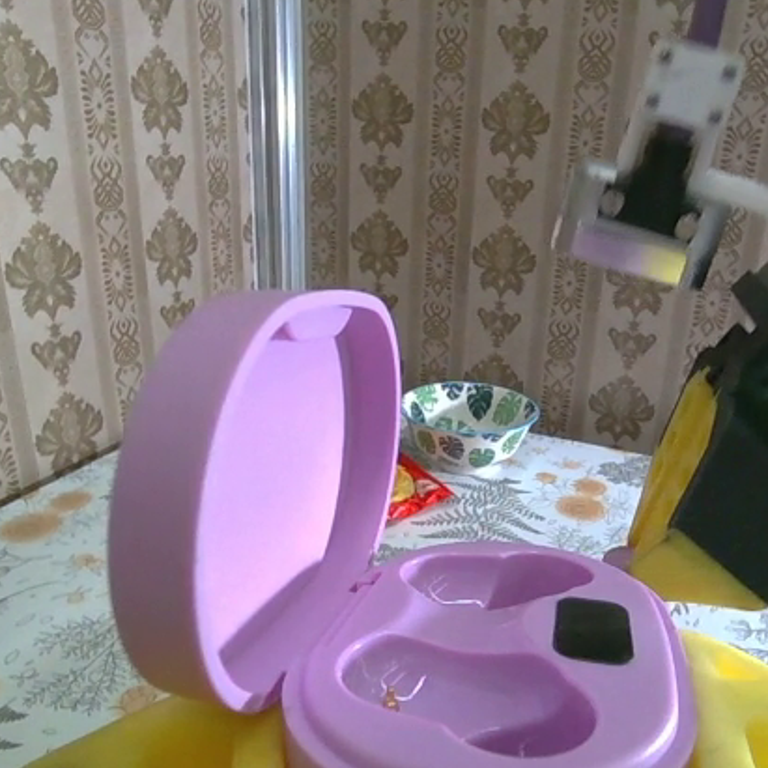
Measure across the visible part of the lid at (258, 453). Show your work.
Real span ≈ 3.6 cm
Edge pixels: (210, 698), (291, 293)
Span in pixels = √((291 - 210)² + (698 - 293)²) = 413 px
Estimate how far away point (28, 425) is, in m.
0.565
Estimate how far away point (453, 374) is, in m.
0.812
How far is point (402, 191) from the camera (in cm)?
76.0
